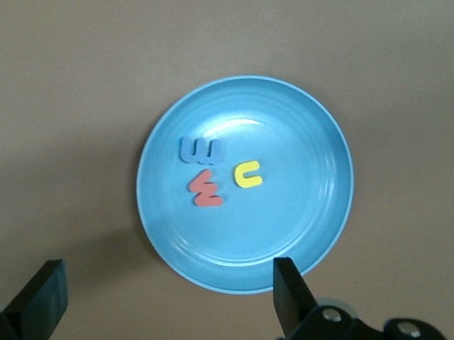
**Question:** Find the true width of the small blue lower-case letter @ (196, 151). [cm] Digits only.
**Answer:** 2.3

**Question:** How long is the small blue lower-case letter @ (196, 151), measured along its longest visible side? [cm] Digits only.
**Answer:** 3.9

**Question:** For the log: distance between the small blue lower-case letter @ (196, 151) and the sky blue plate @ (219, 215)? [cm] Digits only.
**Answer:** 6.5

